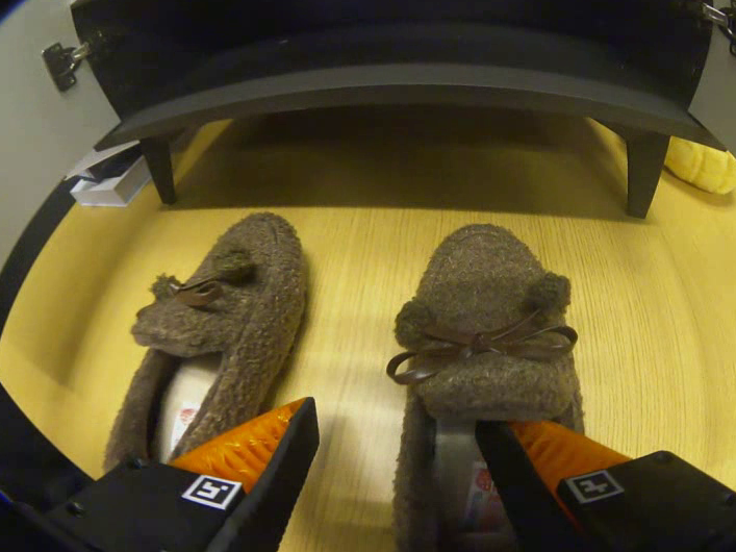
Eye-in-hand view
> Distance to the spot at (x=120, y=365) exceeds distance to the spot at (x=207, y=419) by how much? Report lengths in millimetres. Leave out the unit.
74
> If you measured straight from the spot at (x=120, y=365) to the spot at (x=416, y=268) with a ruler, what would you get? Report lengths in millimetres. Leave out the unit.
249
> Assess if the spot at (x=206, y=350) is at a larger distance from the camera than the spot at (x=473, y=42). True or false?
False.
